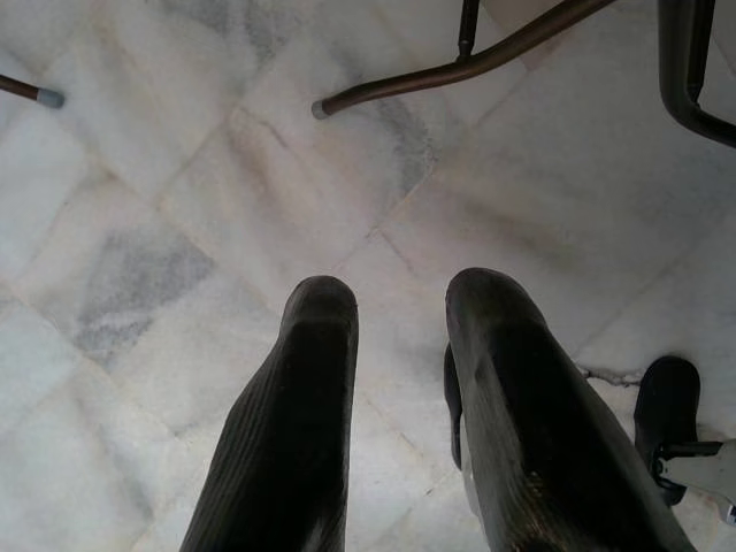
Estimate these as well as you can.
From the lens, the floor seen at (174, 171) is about sixty-eight centimetres away.
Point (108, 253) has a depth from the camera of sixty-nine centimetres.
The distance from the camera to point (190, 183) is sixty-eight centimetres.
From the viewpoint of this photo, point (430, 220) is sixty-five centimetres away.
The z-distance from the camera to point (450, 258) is sixty-four centimetres.
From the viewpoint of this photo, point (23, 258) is seventy centimetres away.
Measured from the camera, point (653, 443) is sixty centimetres away.
